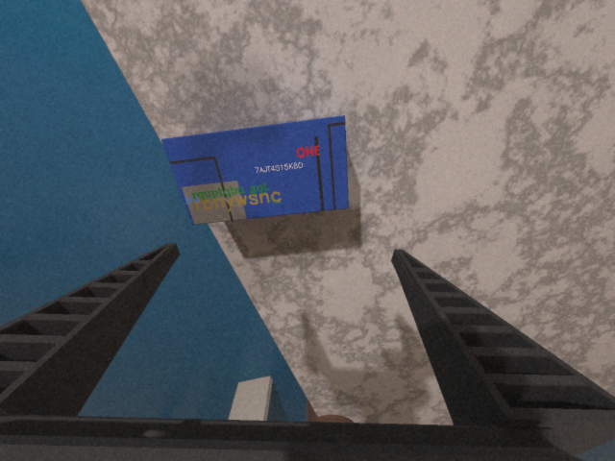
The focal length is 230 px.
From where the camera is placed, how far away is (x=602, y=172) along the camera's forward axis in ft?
0.700

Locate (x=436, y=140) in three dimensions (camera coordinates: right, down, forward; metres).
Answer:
(0.116, -0.081, 0.203)

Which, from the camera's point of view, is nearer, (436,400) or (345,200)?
(345,200)

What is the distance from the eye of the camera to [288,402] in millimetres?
1482

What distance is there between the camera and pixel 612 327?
296 mm

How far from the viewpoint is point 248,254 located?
0.255m

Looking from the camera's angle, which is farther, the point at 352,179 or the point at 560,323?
the point at 560,323

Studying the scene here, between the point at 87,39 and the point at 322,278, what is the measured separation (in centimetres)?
103.2

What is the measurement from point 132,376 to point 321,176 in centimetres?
186.8

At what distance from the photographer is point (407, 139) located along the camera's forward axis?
0.203m

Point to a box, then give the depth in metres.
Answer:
[261, 170], 0.166 metres

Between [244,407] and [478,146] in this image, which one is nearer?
[478,146]

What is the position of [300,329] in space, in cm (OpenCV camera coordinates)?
(-1.0, 13.4, 30.3)

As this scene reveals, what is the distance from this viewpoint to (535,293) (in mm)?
274

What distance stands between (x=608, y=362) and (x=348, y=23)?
0.554 m

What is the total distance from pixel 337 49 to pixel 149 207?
999mm

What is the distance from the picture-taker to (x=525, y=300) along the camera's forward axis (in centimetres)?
27.9

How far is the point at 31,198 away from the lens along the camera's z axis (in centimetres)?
90.6
